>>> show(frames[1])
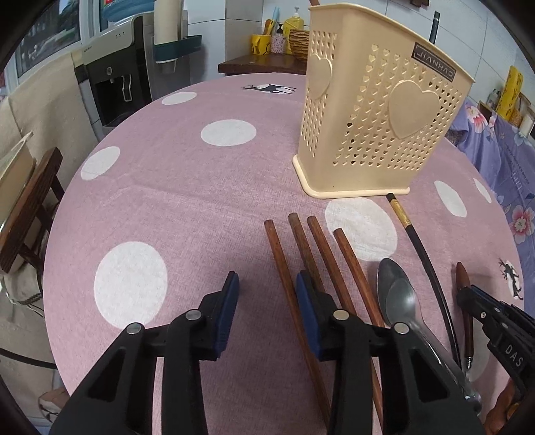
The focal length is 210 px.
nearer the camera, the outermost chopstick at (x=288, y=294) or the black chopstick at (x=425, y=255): the outermost chopstick
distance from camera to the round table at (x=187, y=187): 17 centimeters
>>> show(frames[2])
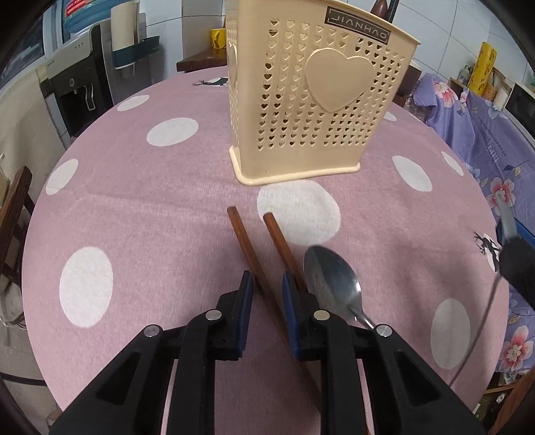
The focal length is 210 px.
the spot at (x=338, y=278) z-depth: 12 centimeters
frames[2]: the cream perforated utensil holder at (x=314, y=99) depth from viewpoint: 12 centimeters
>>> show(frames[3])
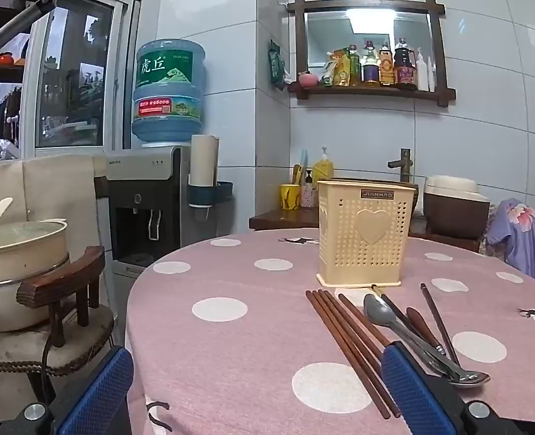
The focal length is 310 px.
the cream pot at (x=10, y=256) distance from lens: 39 centimeters
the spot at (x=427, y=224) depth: 97 centimeters
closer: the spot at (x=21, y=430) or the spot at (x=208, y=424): the spot at (x=21, y=430)
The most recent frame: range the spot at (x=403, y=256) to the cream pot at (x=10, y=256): 65 centimeters
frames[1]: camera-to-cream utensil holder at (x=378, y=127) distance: 12 centimeters
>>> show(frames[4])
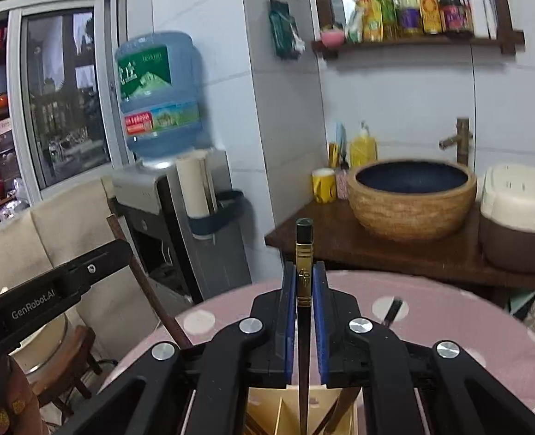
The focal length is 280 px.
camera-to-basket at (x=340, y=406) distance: 20 centimeters
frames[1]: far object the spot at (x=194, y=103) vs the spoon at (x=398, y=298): the spot at (x=194, y=103)
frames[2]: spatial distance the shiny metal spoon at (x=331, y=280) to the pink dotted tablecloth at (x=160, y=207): 14 centimeters
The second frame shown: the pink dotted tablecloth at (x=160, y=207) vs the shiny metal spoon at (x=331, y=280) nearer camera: the shiny metal spoon
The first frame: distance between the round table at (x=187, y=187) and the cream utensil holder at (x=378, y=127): 16 centimeters
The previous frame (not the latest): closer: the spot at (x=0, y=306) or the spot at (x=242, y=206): the spot at (x=0, y=306)
